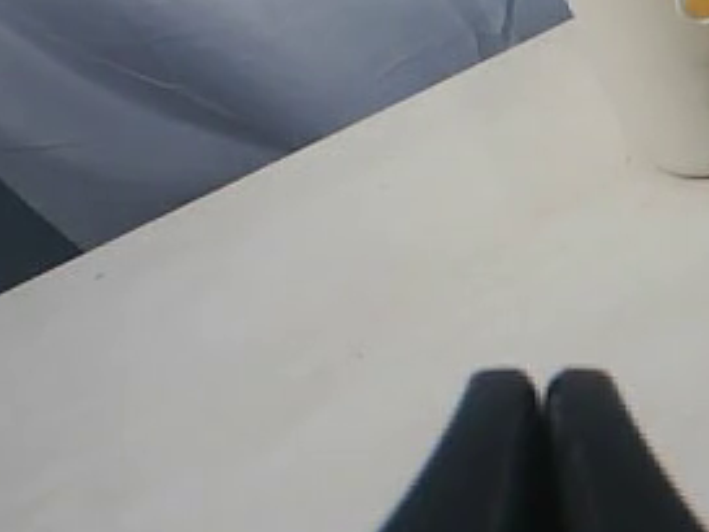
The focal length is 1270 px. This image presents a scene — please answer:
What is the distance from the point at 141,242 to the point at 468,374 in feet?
0.959

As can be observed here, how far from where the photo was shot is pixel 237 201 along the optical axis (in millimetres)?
803

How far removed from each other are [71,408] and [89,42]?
380 millimetres

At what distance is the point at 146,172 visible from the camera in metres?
1.105

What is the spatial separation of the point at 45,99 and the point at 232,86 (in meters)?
0.149

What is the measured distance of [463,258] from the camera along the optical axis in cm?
66.1

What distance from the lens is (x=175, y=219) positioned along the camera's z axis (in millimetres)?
819

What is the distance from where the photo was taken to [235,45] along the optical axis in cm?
98.8

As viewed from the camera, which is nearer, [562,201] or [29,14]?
[562,201]

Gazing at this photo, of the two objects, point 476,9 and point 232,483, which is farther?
point 476,9

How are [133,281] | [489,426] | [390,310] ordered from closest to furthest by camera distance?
[489,426] < [390,310] < [133,281]

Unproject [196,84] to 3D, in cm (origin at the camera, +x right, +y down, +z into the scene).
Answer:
(-12.4, -14.4, 102.6)

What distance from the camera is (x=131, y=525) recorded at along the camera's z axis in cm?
62.3

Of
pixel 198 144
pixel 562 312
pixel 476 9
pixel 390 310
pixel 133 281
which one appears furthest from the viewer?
pixel 198 144

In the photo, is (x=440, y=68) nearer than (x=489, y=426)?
No

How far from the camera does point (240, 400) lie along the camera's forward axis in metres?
0.654

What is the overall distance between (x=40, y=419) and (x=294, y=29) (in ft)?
1.247

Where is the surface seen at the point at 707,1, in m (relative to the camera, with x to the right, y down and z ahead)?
(0.160, -0.120, 0.560)

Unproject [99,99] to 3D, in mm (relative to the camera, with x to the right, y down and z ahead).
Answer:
(-200, -133, 1047)

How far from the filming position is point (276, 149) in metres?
1.084

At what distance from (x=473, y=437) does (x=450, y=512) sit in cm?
1.2

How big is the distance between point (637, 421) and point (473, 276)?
5.64 inches

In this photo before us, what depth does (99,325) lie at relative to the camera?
0.763 meters
